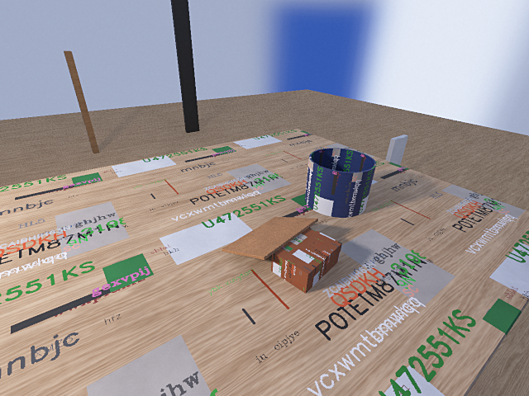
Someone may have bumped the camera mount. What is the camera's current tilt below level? 30°
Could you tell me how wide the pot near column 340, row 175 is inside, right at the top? 11.9 cm
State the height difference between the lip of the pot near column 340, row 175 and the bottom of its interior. 9.2 cm
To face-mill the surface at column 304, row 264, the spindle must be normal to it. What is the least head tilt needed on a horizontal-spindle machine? 90°
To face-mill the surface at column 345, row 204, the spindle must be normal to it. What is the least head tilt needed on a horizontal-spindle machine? 1°
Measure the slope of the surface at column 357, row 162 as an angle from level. 90°
